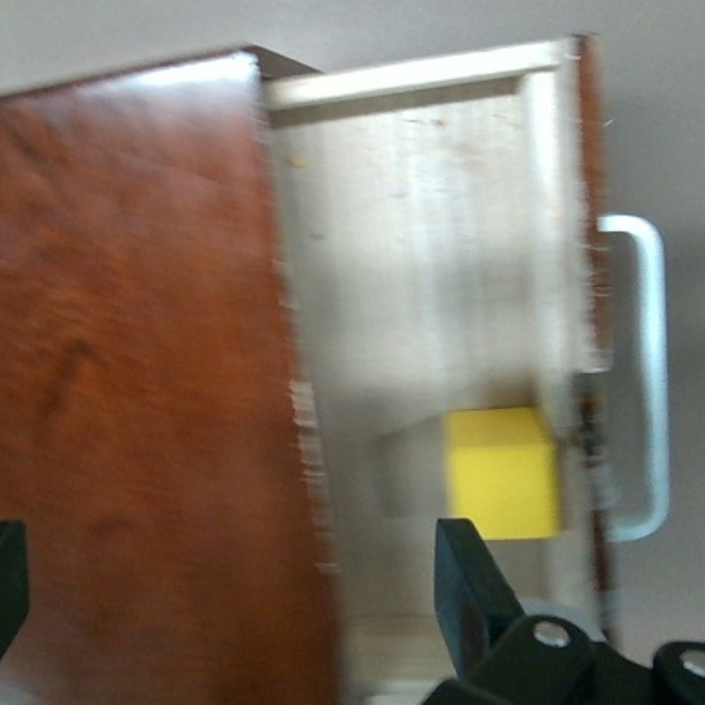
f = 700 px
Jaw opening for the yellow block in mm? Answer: ~50 millimeters
